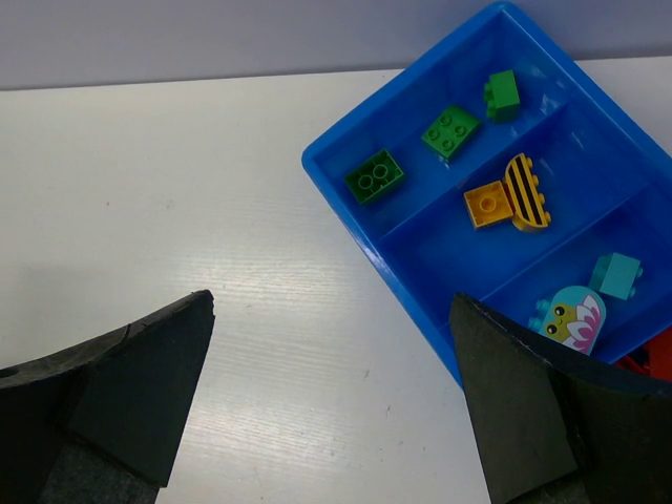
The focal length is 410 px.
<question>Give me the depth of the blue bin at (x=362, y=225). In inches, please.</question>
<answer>12.1 in</answer>
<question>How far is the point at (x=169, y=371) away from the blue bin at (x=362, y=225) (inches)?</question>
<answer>8.3 in</answer>
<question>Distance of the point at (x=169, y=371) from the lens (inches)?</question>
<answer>4.5 in</answer>
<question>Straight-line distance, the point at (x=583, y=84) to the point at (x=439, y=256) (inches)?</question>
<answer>6.7 in</answer>
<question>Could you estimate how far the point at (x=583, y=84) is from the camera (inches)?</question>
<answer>11.1 in</answer>
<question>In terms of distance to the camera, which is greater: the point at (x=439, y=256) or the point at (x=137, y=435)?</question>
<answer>the point at (x=439, y=256)</answer>
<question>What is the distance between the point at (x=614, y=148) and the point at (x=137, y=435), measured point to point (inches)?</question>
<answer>13.0 in</answer>
